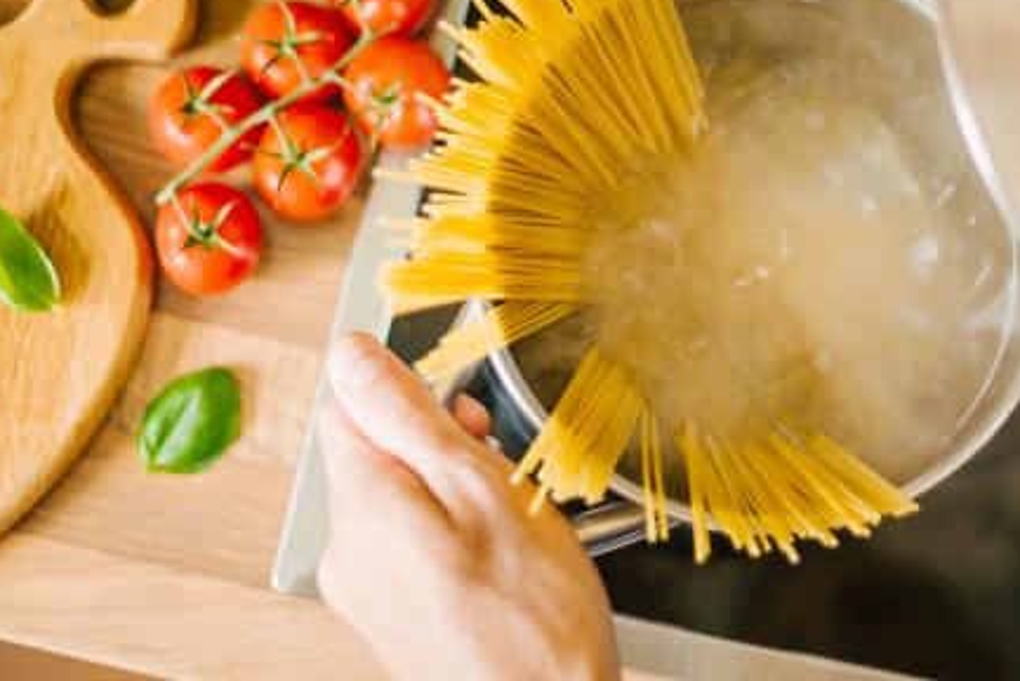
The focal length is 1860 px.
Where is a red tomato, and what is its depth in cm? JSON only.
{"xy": [307, 161], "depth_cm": 70.1}
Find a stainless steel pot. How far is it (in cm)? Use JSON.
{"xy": [853, 5], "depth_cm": 66.3}
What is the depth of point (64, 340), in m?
0.707
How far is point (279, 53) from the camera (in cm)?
71.2
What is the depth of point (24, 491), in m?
0.693
